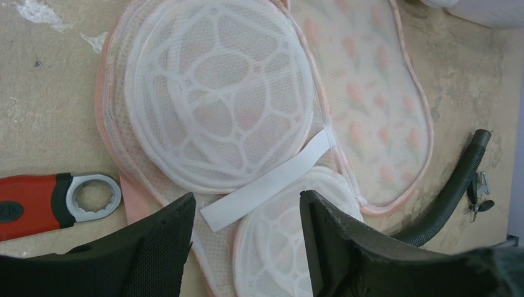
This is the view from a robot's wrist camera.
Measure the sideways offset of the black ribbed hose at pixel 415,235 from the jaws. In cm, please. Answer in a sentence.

The left/right gap between the gripper fingers and the black ribbed hose at pixel 415,235 measures 20.5 cm right.

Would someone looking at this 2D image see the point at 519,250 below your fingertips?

Yes.

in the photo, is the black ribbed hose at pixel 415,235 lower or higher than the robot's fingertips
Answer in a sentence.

In the photo, the black ribbed hose at pixel 415,235 appears lower than the robot's fingertips.

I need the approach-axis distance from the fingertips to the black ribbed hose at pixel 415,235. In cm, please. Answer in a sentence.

The fingertips would draw level with the black ribbed hose at pixel 415,235 after a forward move of 7.0 cm.

